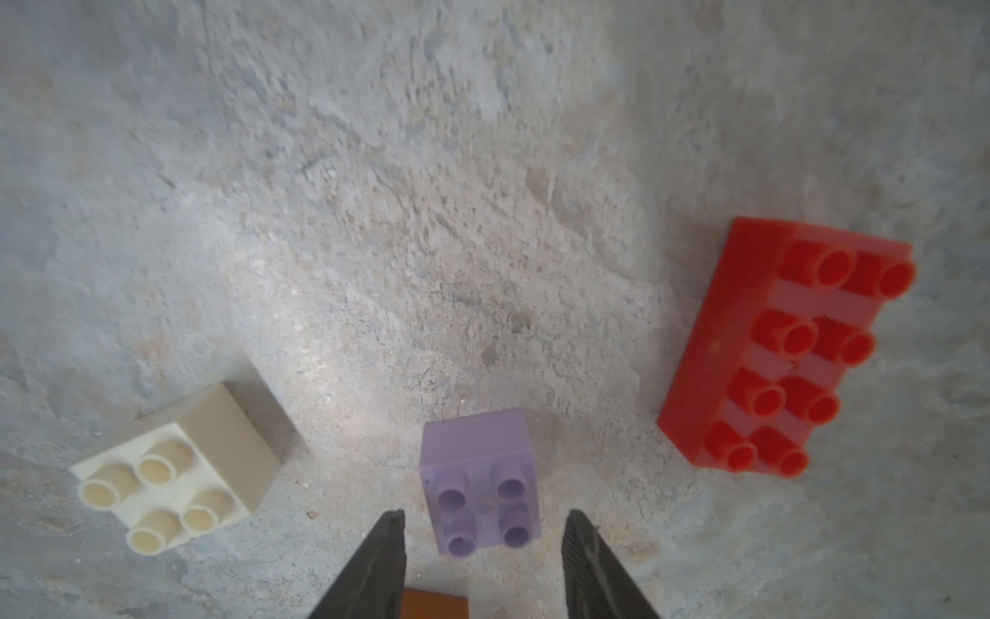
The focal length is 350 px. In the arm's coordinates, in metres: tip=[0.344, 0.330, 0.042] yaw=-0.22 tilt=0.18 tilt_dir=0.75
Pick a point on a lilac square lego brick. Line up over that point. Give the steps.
Lilac square lego brick: pixel (477, 483)
Where the gripper would land: (481, 518)
Offset right in the picture ≈ -0.001 m
Offset up in the picture ≈ 0.011 m
Picture right, in the arm's axes = (cos(yaw), sin(yaw)) = (cos(-0.22), sin(-0.22)) = (0.976, -0.218)
Picture up, in the arm's axes = (-sin(yaw), cos(yaw)) = (0.218, 0.976)
Move = offset right × picture right + offset up × picture up = -0.001 × (0.976, -0.218) + 0.011 × (0.218, 0.976) = (0.001, 0.011) m
New position = tip + move = (0.344, 0.330) + (0.001, 0.011) = (0.345, 0.341) m
Length of the move = √(0.001² + 0.011²) = 0.011 m
Lined up to begin with (within 0.02 m)? 0.011 < 0.02, so yes
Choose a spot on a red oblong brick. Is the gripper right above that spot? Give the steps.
Red oblong brick: pixel (781, 348)
Where the gripper would land: (481, 518)
Offset right in the picture ≈ 0.074 m
Offset up in the picture ≈ 0.046 m
Picture right, in the arm's axes = (cos(yaw), sin(yaw)) = (cos(-0.22), sin(-0.22)) = (0.976, -0.218)
Picture up, in the arm's axes = (-sin(yaw), cos(yaw)) = (0.218, 0.976)
Move = offset right × picture right + offset up × picture up = 0.074 × (0.976, -0.218) + 0.046 × (0.218, 0.976) = (0.082, 0.029) m
New position = tip + move = (0.344, 0.330) + (0.082, 0.029) = (0.426, 0.359) m
Length of the move = √(0.082² + 0.029²) = 0.087 m
Lined up (within 0.02 m)? 0.087 ≥ 0.02, so no
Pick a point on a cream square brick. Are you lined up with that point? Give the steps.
Cream square brick: pixel (176, 472)
Where the gripper would land: (481, 518)
Offset right in the picture ≈ -0.076 m
Offset up in the picture ≈ 0.019 m
Picture right, in the arm's axes = (cos(yaw), sin(yaw)) = (cos(-0.22), sin(-0.22)) = (0.976, -0.218)
Picture up, in the arm's axes = (-sin(yaw), cos(yaw)) = (0.218, 0.976)
Move = offset right × picture right + offset up × picture up = -0.076 × (0.976, -0.218) + 0.019 × (0.218, 0.976) = (-0.070, 0.035) m
New position = tip + move = (0.344, 0.330) + (-0.070, 0.035) = (0.274, 0.365) m
Length of the move = √((-0.070)² + 0.035²) = 0.078 m
Lined up (within 0.02 m)? 0.078 ≥ 0.02, so no
